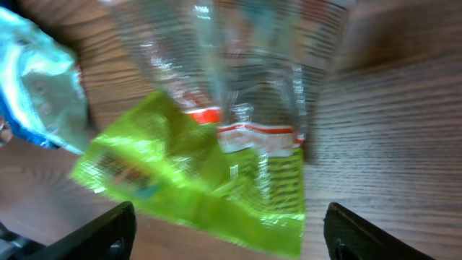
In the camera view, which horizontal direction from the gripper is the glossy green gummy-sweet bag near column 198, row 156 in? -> left
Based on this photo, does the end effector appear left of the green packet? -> No.
